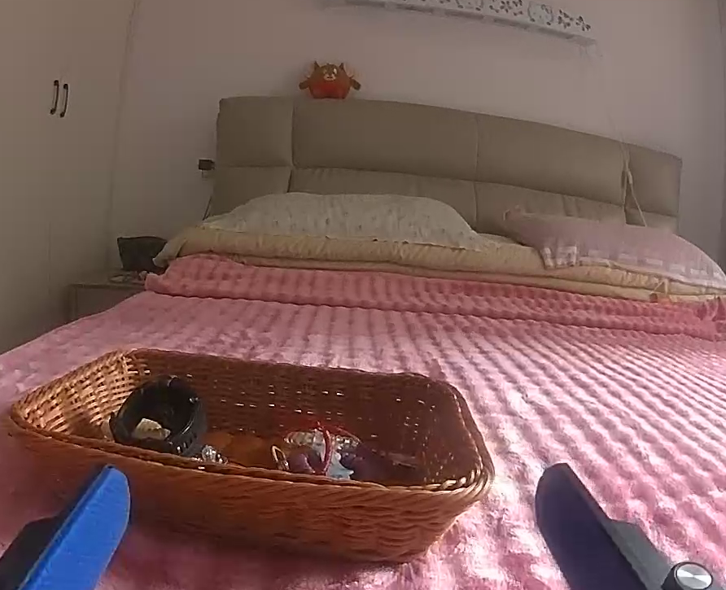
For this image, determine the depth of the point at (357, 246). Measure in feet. 4.1
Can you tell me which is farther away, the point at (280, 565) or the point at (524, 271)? point at (524, 271)
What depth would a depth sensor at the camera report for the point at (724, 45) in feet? 5.9
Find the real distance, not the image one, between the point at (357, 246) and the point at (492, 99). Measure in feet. 3.5
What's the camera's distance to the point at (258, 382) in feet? 1.3
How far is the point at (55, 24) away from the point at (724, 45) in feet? 9.5
